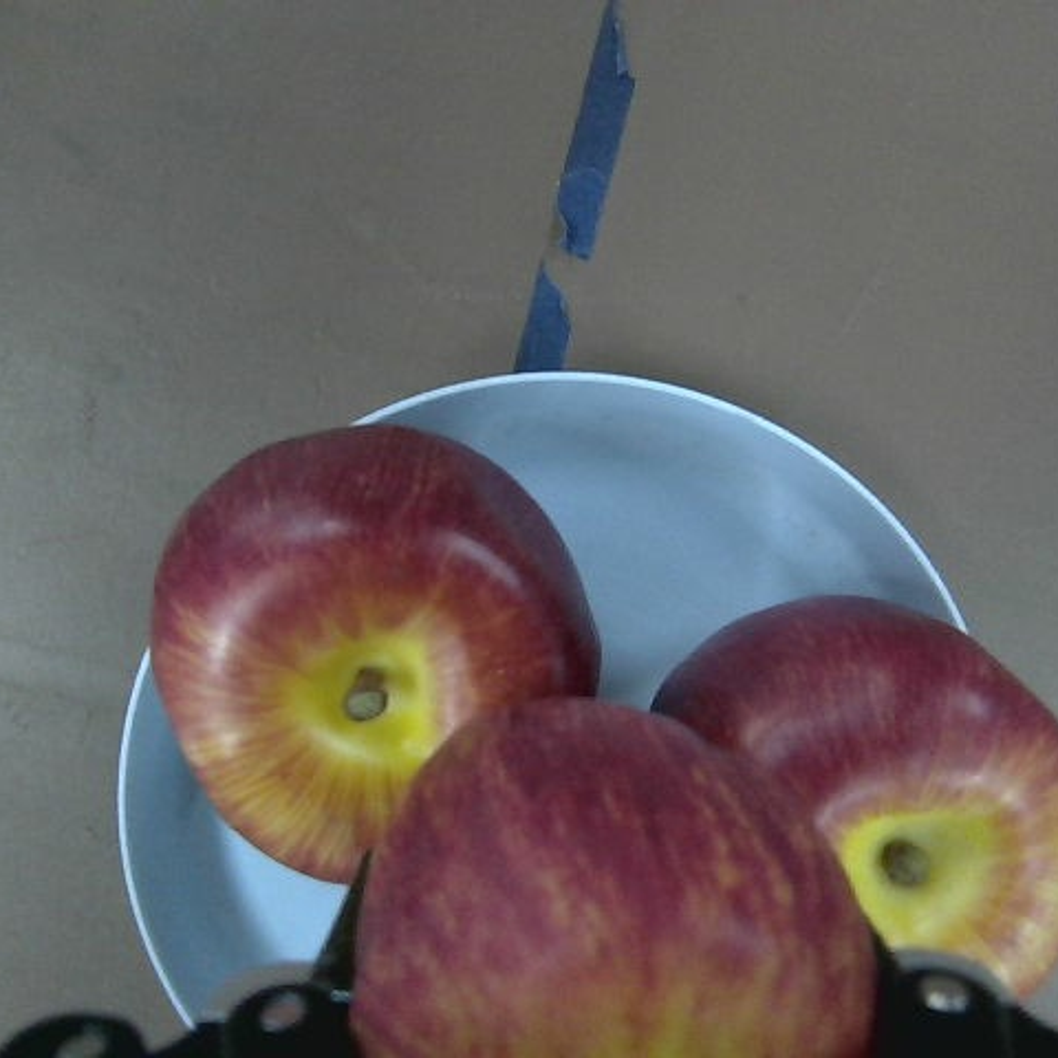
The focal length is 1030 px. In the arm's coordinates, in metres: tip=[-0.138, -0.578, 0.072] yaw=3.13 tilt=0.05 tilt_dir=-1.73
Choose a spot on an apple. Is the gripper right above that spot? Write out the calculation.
Apple: at (366, 589)
Going straight down, the gripper lands at: (562, 765)
Offset right in the image ≈ -0.033 m
Offset up in the image ≈ 0.050 m
Image right, in the arm's axes = (cos(yaw), sin(yaw)) = (cos(3.13), sin(3.13)) = (-1.000, 0.012)
Image up, in the arm's axes = (-sin(yaw), cos(yaw)) = (-0.012, -1.000)
Move = offset right * image right + offset up * image up = -0.033 * (-1.000, 0.012) + 0.050 * (-0.012, -1.000) = (0.032, -0.050) m
New position = tip + move = (-0.138, -0.578) + (0.032, -0.050) = (-0.106, -0.628) m
Length of the move = sqrt(0.032^2 + (-0.050)^2) = 0.059 m
Lined up (within 0.02 m)? 0.059 >= 0.02, so no
